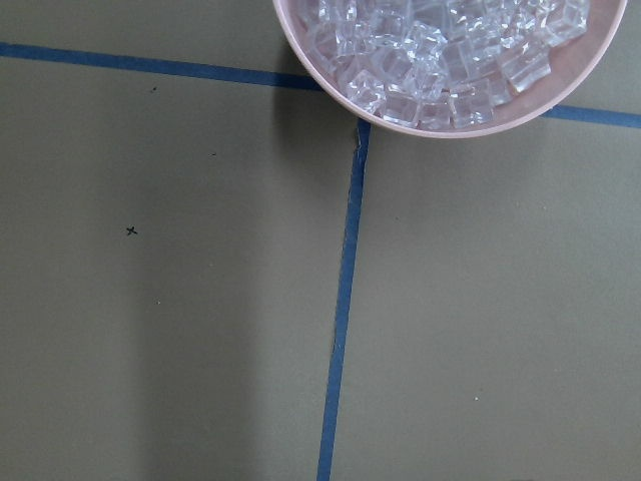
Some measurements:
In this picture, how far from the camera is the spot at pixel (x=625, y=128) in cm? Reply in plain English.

It's about 35.5 centimetres away.

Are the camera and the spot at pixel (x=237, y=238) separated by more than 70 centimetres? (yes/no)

No

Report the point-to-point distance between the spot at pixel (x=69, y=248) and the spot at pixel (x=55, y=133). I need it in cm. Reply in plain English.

Best guess: 8.7 centimetres.

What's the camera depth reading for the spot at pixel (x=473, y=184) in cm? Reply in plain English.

Its depth is about 35.6 centimetres.

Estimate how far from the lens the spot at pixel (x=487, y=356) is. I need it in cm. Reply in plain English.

It's about 36.5 centimetres away.

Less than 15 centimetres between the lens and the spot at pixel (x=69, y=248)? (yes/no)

No

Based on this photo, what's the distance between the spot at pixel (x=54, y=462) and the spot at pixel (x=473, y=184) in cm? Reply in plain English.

Around 39.4 centimetres, point to point.

